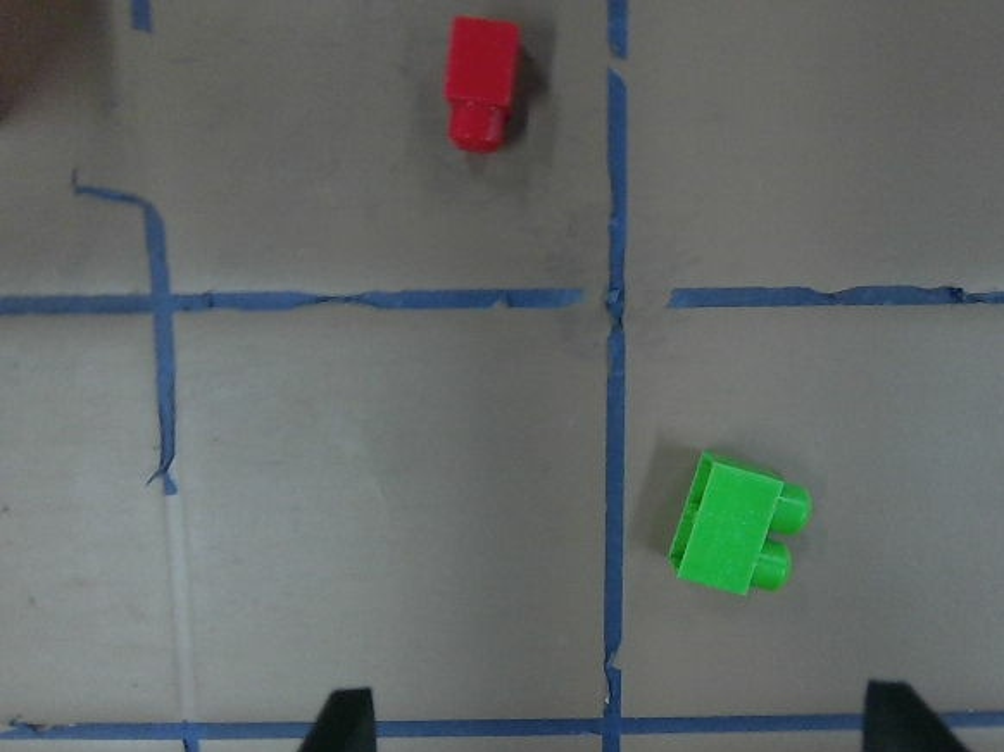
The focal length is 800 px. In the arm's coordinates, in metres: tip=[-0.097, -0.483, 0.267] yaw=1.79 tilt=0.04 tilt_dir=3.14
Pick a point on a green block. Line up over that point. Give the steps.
Green block: at (721, 551)
Spot straight below the gripper: (574, 486)
Gap right in the image ≈ 0.073 m
Gap up in the image ≈ -0.030 m
Image right, in the arm's axes = (cos(yaw), sin(yaw)) = (cos(1.79), sin(1.79)) = (-0.217, 0.976)
Image up, in the arm's axes = (-sin(yaw), cos(yaw)) = (-0.976, -0.217)
Move = gap right × image right + gap up × image up = 0.073 × (-0.217, 0.976) + (-0.030) × (-0.976, -0.217) = (0.013, 0.078) m
Goal = tip + move = (-0.097, -0.483) + (0.013, 0.078) = (-0.084, -0.405) m
Distance to move = √(0.013² + 0.078²) = 0.079 m
Lined up before the move (within 0.02 m)? 0.079 ≥ 0.02, so no
